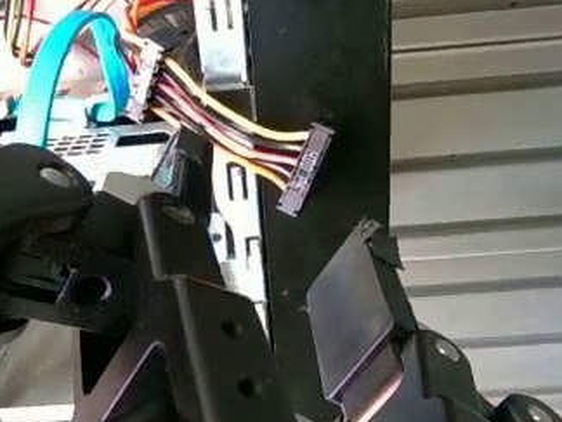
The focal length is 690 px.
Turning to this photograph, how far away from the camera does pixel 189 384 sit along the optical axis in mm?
79

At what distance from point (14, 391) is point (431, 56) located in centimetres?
25.4

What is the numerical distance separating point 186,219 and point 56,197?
24mm

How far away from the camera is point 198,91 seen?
0.177 meters

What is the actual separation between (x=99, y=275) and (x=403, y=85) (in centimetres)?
28.2

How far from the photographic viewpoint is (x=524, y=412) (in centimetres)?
12.1

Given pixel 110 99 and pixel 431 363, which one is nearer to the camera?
pixel 431 363

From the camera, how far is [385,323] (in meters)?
0.127

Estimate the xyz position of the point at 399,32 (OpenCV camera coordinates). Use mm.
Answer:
(58, -88, 355)

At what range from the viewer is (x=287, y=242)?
200 millimetres

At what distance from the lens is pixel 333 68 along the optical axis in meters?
0.181

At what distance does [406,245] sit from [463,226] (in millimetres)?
33

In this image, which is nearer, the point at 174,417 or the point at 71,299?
the point at 174,417

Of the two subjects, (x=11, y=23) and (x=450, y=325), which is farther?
(x=450, y=325)

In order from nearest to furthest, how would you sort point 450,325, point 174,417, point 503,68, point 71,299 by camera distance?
point 174,417 < point 71,299 < point 503,68 < point 450,325

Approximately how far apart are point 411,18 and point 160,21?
195 mm

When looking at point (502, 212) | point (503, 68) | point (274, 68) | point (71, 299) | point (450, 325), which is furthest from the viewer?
point (450, 325)

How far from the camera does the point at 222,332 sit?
89mm

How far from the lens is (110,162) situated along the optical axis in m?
0.223

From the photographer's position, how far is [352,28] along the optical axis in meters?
0.177

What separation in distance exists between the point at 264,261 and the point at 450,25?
201mm

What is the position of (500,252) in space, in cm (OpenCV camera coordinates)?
(12.6, 2.5, 40.8)

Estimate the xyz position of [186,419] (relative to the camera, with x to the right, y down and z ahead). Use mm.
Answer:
(-11, 24, 77)
